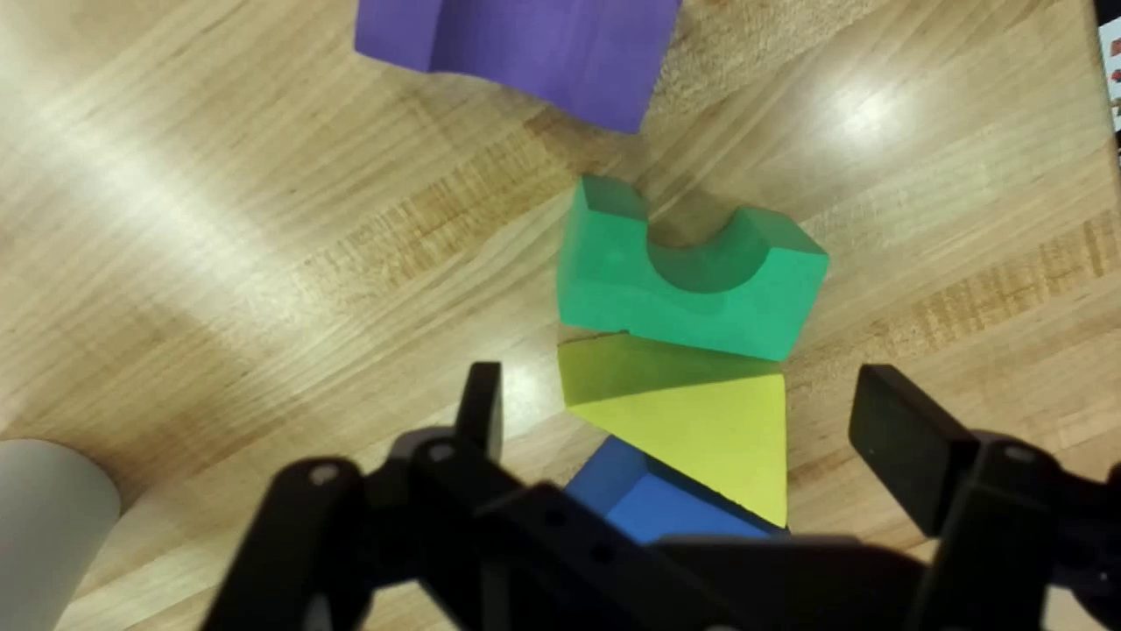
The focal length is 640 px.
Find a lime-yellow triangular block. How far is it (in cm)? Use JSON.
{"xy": [690, 401], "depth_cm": 20.9}
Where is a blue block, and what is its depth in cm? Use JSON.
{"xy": [655, 505], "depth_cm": 23.2}
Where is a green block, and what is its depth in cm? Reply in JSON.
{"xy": [722, 294], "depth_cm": 19.1}
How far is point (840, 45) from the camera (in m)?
0.194
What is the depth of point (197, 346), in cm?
23.6
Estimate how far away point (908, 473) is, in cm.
13.5
